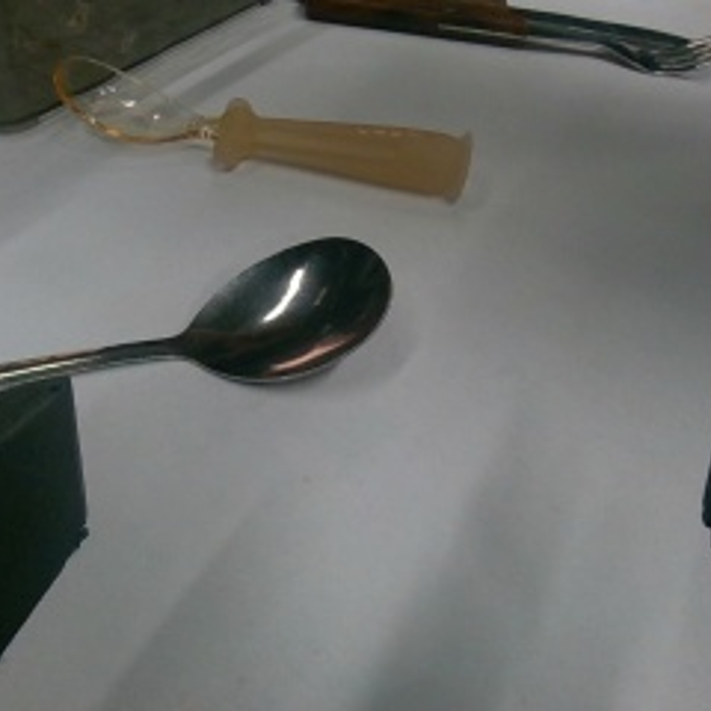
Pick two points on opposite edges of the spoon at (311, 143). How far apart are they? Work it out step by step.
True size ≈ 13.1 cm
Edges: (56, 92), (466, 175)
Apparent size = √((466 - 56)² + (175 - 92)²) = 418 px
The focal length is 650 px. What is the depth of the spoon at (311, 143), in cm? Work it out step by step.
Distance from the camera = focal length · true size / apparent size = 650 · 13.1 / 418 = 20.4 cm
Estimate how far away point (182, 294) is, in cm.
16.9
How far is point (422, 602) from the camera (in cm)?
12.8
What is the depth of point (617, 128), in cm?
25.6
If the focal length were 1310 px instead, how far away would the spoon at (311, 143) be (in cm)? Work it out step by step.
Distance from the camera = focal length · true size / apparent size = 1310 · 13.1 / 418 = 41.1 cm
